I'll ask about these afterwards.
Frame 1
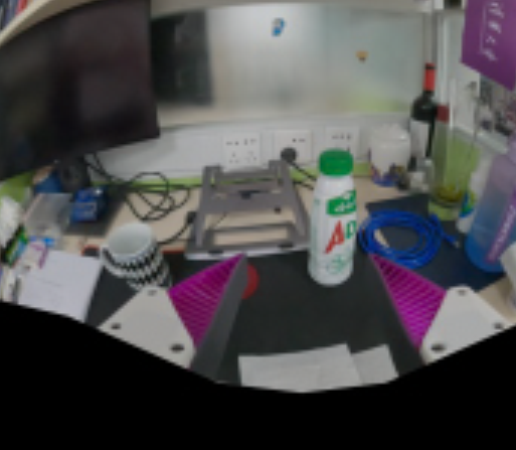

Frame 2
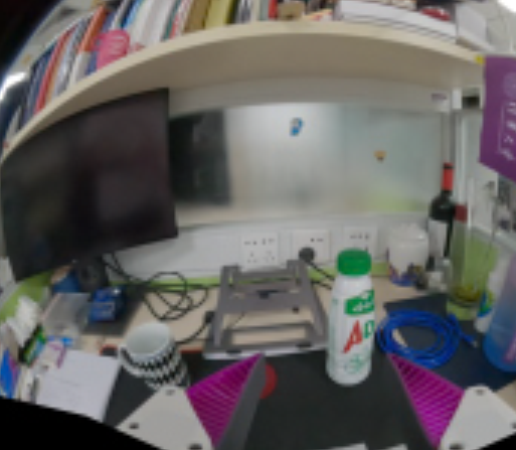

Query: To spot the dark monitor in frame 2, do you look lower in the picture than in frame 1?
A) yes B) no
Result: A
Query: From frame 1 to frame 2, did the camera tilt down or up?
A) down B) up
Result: B
